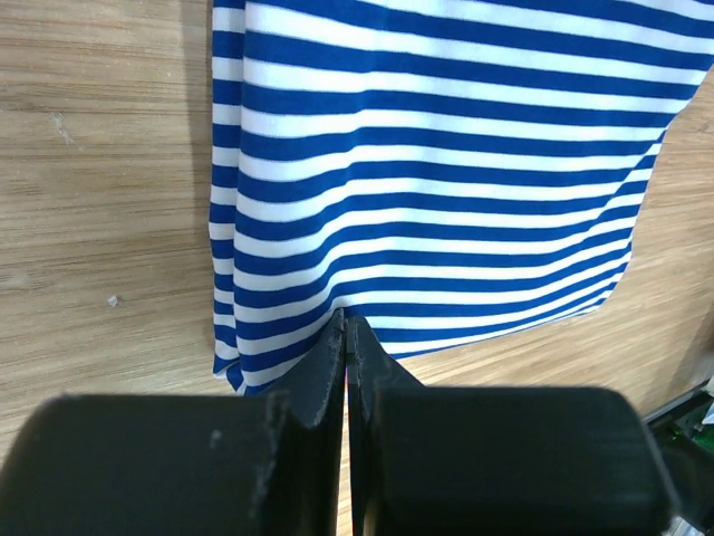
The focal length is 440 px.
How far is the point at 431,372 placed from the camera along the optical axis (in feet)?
0.652

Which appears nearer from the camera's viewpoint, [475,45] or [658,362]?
[475,45]

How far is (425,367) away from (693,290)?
252mm

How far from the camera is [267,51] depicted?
0.093 meters

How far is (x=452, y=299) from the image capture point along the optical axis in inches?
6.57

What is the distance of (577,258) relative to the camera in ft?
0.632

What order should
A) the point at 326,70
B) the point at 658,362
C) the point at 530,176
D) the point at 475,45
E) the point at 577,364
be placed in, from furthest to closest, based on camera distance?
the point at 658,362
the point at 577,364
the point at 530,176
the point at 475,45
the point at 326,70

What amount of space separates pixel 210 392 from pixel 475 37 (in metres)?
0.133

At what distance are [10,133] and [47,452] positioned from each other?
0.282 ft

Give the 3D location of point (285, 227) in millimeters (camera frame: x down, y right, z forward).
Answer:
(-11, -19, 112)

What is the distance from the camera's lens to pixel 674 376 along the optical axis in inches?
15.18

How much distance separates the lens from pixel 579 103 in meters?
0.147

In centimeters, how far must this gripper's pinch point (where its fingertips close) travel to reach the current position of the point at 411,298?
2.6

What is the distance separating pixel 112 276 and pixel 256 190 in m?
0.043

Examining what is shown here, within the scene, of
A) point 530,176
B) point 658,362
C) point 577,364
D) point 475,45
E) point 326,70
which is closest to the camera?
point 326,70

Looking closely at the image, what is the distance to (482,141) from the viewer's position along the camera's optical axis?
0.454ft

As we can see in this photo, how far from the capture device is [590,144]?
0.158 meters

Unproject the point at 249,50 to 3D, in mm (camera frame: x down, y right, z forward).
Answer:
(-47, -23, 92)

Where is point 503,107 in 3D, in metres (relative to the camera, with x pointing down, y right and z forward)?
(-0.051, 0.045, 0.136)

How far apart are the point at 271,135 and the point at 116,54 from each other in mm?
36

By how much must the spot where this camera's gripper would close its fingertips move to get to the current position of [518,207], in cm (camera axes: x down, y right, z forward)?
(-4.1, 6.1, 0.8)

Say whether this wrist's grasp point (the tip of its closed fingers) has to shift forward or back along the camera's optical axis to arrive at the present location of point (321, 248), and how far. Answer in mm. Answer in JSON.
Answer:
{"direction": "back", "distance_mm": 25}

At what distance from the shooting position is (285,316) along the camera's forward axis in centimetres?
12.8

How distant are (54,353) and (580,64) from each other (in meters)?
0.176

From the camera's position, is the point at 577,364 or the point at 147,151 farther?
the point at 577,364

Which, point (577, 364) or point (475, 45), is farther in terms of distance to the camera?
point (577, 364)

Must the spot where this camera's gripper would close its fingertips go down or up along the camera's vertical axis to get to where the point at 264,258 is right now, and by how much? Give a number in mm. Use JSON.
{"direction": "up", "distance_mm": 21}
